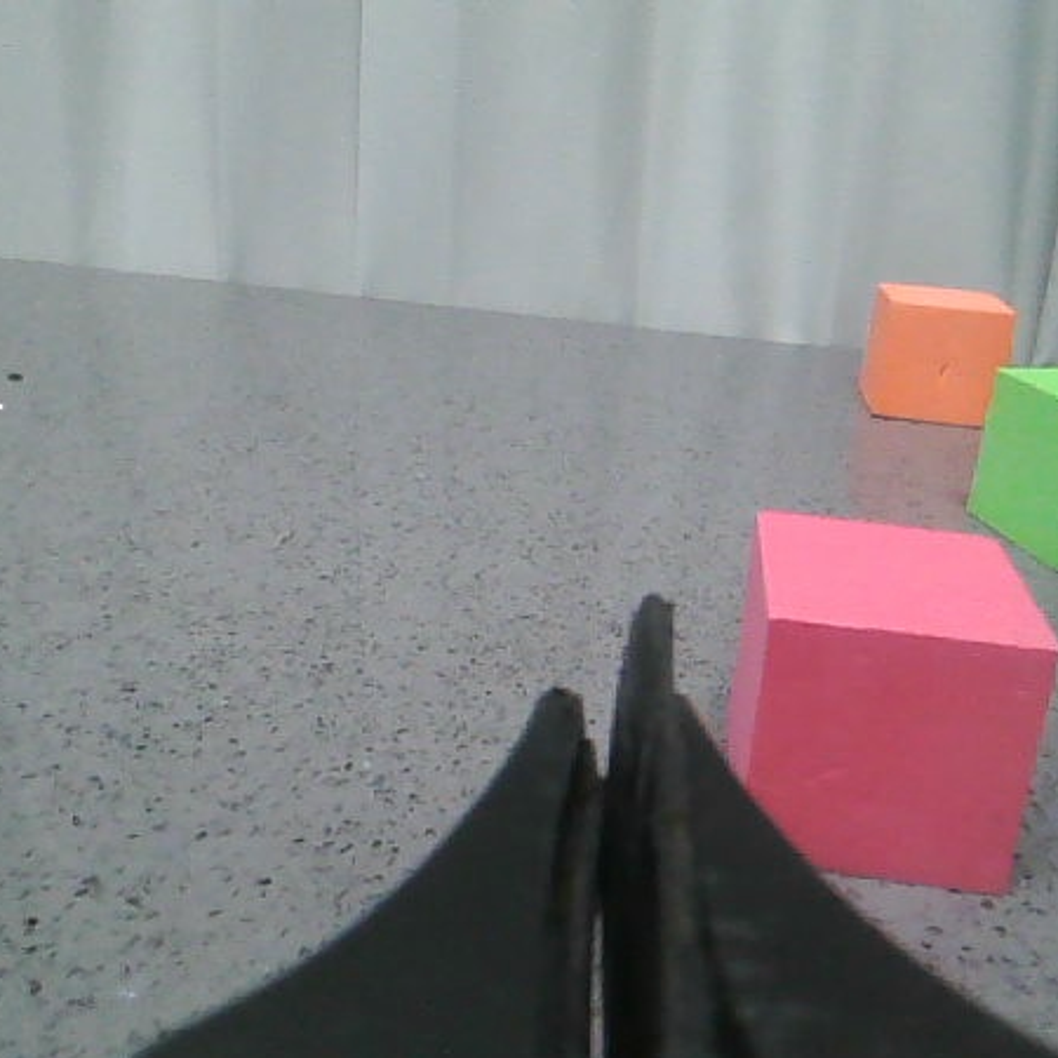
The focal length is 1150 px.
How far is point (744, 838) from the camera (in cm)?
8.4
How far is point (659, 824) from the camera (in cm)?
8.6
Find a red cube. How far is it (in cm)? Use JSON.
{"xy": [889, 697], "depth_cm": 24.0}
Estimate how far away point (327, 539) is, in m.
0.398
